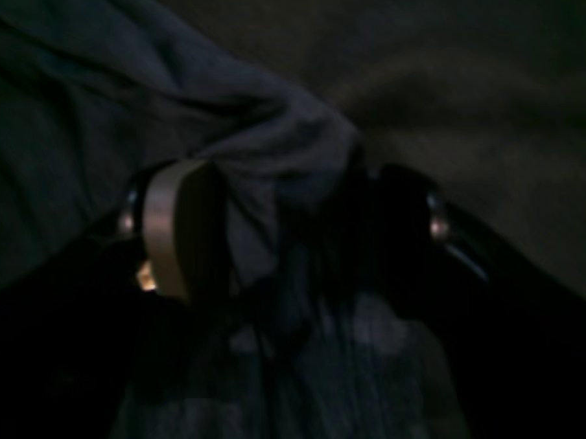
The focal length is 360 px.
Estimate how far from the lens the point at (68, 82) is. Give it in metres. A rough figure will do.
0.11 metres
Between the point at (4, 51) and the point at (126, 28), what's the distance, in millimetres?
39 millimetres
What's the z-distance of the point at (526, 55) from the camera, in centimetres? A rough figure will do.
11 centimetres
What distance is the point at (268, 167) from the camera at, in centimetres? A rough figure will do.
11 centimetres
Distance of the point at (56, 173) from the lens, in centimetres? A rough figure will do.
11 centimetres
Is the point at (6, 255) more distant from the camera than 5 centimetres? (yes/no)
yes
